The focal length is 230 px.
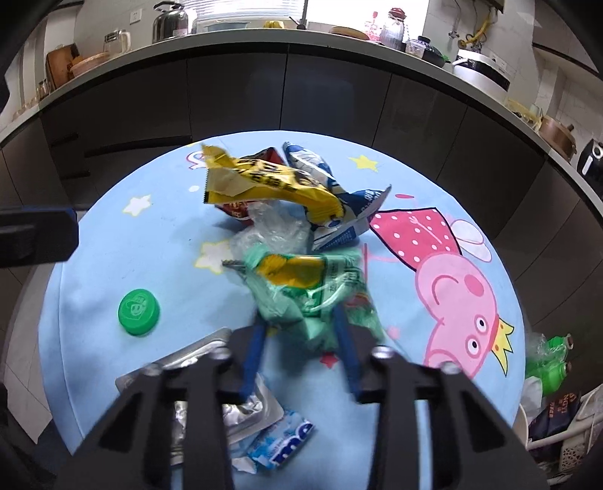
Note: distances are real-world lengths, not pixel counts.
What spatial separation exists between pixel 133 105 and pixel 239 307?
942 millimetres

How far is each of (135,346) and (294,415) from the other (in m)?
0.120

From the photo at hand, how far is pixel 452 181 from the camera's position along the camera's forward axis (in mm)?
838

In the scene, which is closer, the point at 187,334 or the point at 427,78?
the point at 187,334

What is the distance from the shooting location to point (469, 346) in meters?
0.151

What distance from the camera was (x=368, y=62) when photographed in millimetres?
526

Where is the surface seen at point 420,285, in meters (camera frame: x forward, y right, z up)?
(0.191, 0.108, -0.031)

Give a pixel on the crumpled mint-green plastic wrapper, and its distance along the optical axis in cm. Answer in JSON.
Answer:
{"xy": [320, 294], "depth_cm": 12.1}

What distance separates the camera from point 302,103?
65.0 centimetres

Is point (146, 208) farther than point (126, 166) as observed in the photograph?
No

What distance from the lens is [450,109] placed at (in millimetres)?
603

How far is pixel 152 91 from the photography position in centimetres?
55.2

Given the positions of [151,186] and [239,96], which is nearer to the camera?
[151,186]

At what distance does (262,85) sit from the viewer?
1.963ft

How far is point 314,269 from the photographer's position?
4.90 inches

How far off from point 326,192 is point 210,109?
0.737 metres

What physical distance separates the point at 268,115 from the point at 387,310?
2.423 ft

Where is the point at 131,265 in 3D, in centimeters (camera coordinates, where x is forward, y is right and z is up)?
(16.9, -15.5, -1.3)
